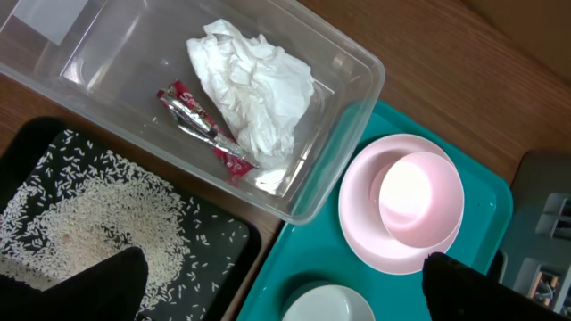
how far is the teal tray located at column 312, row 257 off the gripper centerline, left or right? Use a full sentence. -> Measured left/right from the fingertips, the teal tray located at column 312, row 257 sits 0.034 meters to the right.
How much space is there between your fingertips and the red wrapper located at column 238, row 166? Use a full sentence. -> The red wrapper located at column 238, row 166 is located 0.253 meters from the end effector's fingertips.
